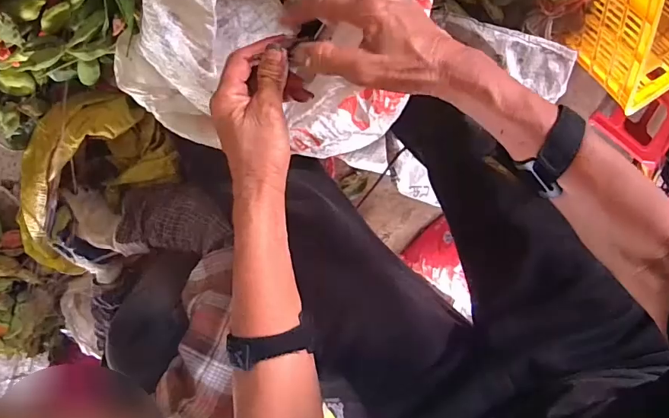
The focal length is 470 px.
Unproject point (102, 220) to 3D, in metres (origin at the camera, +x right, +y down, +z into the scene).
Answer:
(-0.399, 0.029, 0.744)

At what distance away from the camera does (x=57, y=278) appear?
1.087 m

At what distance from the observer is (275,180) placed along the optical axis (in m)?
0.353

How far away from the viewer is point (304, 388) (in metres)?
0.352

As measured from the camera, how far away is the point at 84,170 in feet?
2.665

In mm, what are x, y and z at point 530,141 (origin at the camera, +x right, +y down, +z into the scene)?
(137, -42, 302)

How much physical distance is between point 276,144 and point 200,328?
34.1 cm

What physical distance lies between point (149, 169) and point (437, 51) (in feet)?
2.017

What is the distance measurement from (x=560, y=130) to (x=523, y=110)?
0.100 feet

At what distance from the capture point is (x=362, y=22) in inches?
12.19

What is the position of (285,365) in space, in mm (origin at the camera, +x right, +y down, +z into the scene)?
(-34, 120, 343)

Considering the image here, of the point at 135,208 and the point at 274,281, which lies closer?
the point at 274,281

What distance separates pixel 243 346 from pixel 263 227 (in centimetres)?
9.1

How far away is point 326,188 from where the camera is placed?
55.1cm

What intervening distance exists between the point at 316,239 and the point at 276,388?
184 mm

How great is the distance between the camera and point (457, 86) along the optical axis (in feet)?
1.012

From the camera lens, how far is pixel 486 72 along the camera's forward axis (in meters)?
0.302

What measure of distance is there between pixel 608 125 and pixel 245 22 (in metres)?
1.548

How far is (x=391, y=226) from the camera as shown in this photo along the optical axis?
1.468 metres
